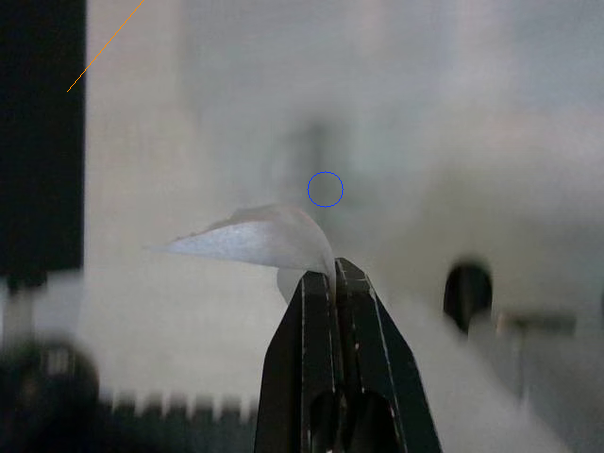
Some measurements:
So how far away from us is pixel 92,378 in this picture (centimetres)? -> ~81cm
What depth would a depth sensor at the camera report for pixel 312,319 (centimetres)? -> ~8cm
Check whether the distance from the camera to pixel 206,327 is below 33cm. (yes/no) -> no
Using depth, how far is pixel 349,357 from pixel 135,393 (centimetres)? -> ~86cm
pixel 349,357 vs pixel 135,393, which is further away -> pixel 135,393
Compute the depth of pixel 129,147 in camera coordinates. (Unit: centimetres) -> ~79cm
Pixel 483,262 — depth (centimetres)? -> ~60cm
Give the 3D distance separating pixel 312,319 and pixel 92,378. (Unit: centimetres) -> ~91cm
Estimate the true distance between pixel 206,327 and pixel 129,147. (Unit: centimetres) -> ~40cm
